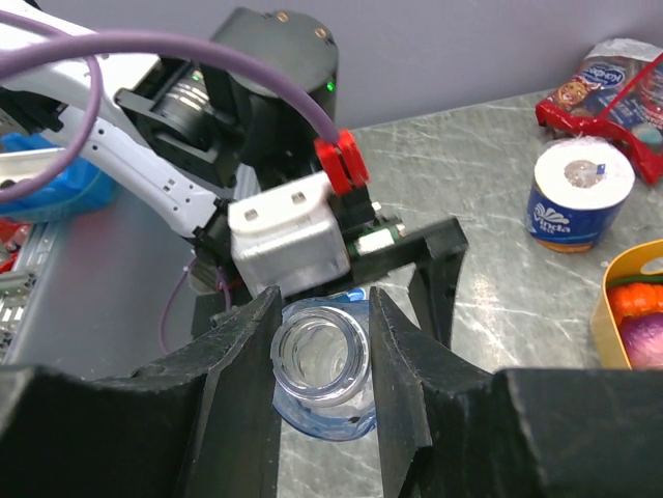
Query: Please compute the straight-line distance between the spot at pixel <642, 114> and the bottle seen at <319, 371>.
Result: 62.2 centimeters
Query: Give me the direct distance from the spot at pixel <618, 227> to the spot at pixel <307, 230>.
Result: 54.4 centimeters
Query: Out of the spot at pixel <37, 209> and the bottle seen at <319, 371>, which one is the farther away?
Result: The spot at pixel <37, 209>
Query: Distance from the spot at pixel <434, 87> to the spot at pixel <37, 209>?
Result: 79.5 centimeters
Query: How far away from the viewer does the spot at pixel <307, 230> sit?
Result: 15.1 centimeters
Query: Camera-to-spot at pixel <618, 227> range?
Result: 53.6 centimeters
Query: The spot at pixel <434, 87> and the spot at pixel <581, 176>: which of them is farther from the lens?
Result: The spot at pixel <434, 87>
